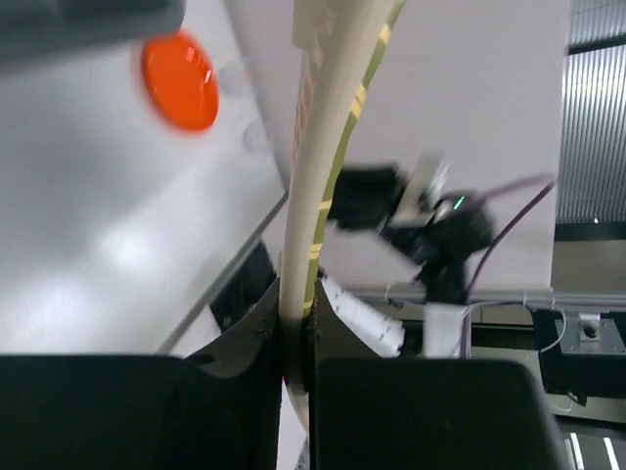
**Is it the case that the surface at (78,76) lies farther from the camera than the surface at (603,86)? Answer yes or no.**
No.

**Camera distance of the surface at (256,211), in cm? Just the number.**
76.4

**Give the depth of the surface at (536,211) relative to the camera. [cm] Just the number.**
76.5

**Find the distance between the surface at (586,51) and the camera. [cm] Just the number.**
209.7

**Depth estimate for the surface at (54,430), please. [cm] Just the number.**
3.0

